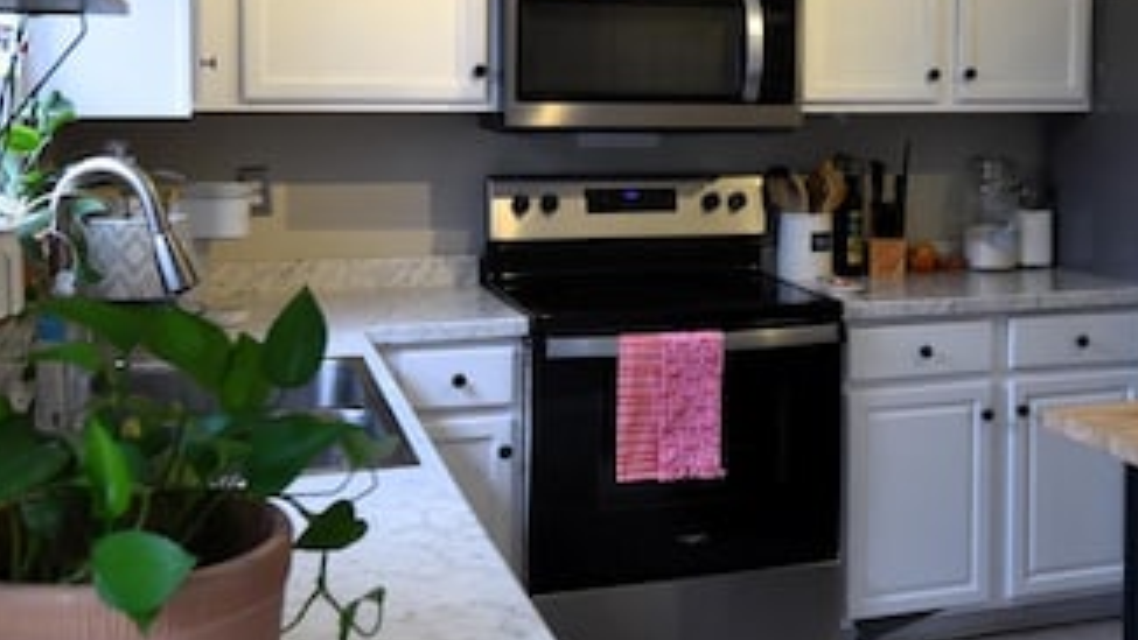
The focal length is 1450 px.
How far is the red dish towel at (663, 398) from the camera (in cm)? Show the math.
Edges: (670, 332), (670, 483)
Actual span ≈ 33.4 cm
Apparent span = 483 - 332 = 151 px
Distance from the camera = focal length × actual span / apparent span = 1450 × 33.4 / 151 = 320.7 cm
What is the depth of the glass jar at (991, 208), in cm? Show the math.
Edges: (989, 157), (992, 271)
Actual span ≈ 32.9 cm
Apparent span = √((992 - 989)² + (271 - 157)²) = 114 px
Distance from the camera = focal length × actual span / apparent span = 1450 × 32.9 / 114 = 418.5 cm
